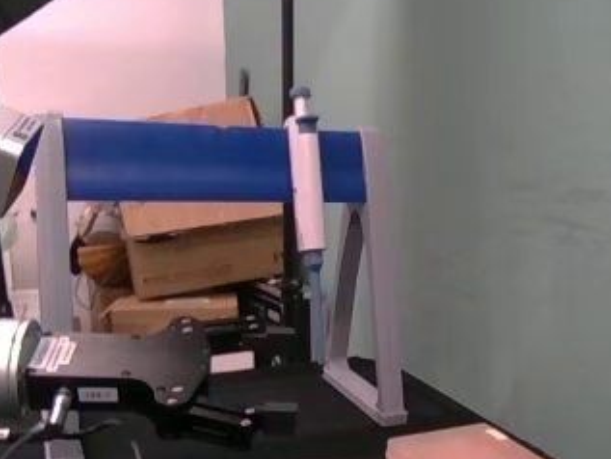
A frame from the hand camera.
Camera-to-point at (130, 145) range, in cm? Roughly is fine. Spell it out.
sixty-six centimetres
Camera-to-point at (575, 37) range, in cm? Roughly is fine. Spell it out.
ninety-nine centimetres
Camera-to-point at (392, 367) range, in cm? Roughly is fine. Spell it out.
seventy-one centimetres
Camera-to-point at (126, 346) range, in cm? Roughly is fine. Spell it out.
forty-six centimetres
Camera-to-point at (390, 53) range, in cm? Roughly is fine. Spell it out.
one hundred fifty-four centimetres
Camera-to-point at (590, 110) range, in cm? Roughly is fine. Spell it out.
ninety-six centimetres
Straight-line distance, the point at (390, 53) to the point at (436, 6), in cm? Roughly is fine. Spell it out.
twenty centimetres
